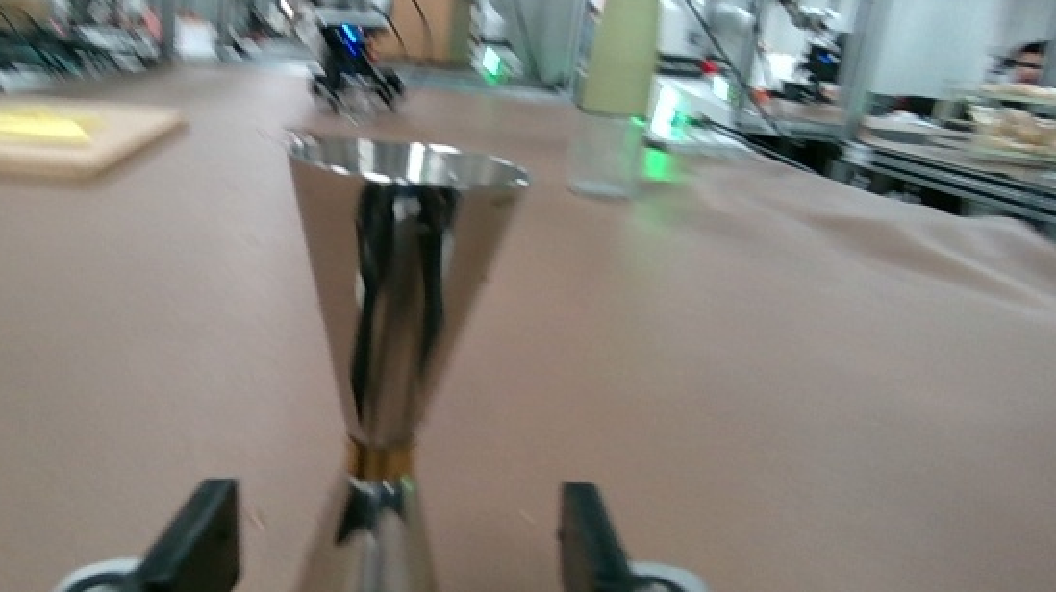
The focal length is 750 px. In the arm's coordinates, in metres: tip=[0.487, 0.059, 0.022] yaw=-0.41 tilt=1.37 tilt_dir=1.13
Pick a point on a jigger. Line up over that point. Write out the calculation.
Jigger: pixel (404, 220)
Spot straight below the gripper: (399, 511)
Gap right in the image ≈ -0.004 m
Gap up in the image ≈ 0.000 m
Image right, in the arm's axes = (cos(yaw), sin(yaw)) = (cos(-0.41), sin(-0.41)) = (0.917, -0.399)
Image up, in the arm's axes = (-sin(yaw), cos(yaw)) = (0.399, 0.917)
Move = gap right * image right + gap up * image up = -0.004 * (0.917, -0.399) + 0.000 * (0.399, 0.917) = (-0.004, 0.002) m
Target = tip + move = (0.487, 0.059) + (-0.004, 0.002) = (0.483, 0.061) m
Distance to move = sqrt((-0.004)^2 + 0.002^2) = 0.004 m
Lined up to begin with (within 0.02 m)? 0.004 < 0.02, so yes
